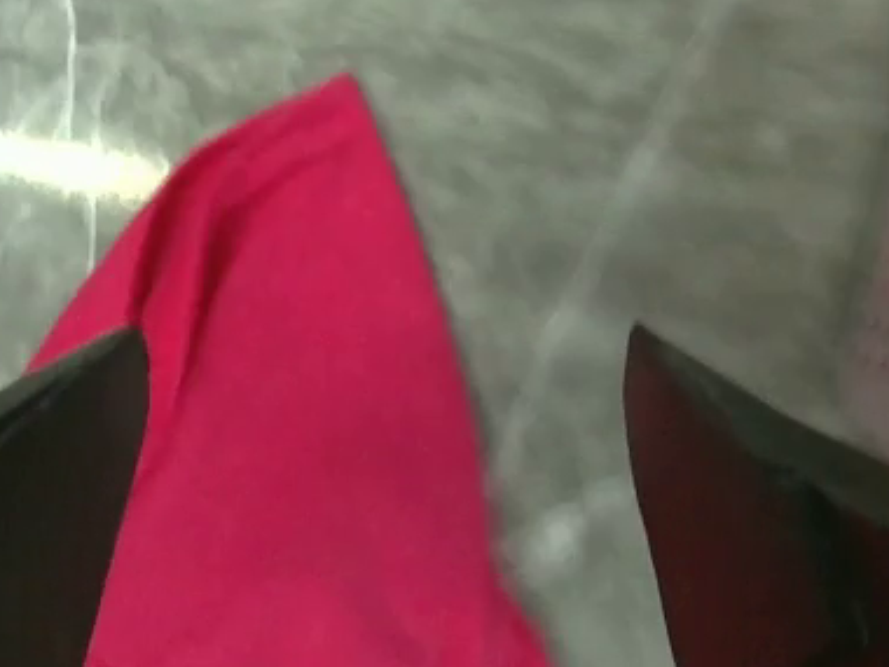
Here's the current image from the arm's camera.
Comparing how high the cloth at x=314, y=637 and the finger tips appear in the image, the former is lower.
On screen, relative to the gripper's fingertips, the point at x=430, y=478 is lower.
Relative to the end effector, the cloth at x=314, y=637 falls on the left.
